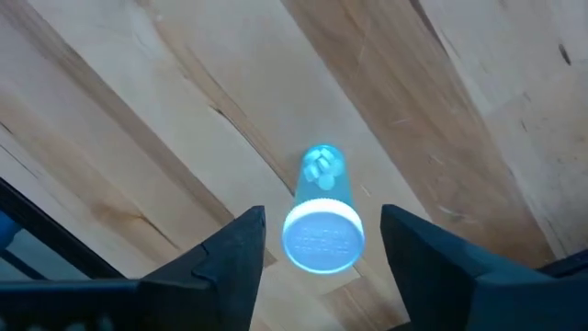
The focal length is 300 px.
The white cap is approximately 2.5 cm in width.
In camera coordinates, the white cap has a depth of 9.2 cm.
